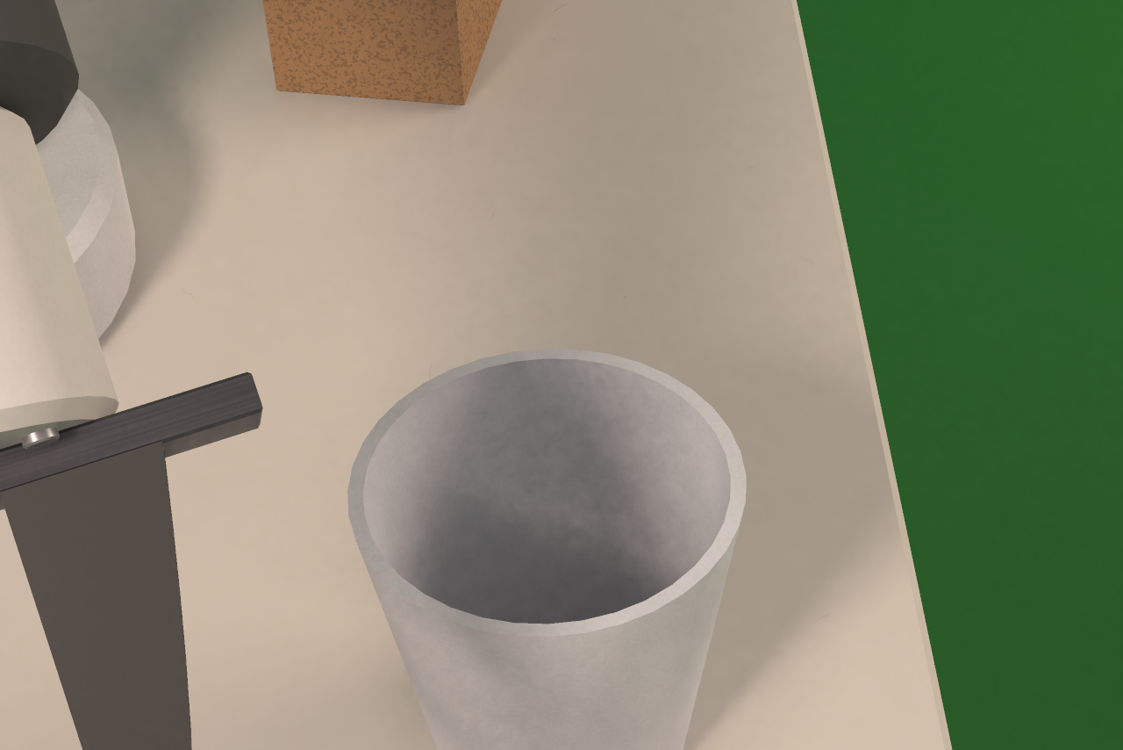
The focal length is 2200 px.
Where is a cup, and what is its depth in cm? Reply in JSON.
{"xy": [550, 540], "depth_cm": 47.3}
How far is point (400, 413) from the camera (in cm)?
43.7
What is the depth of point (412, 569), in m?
0.450
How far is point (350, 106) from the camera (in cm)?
64.1
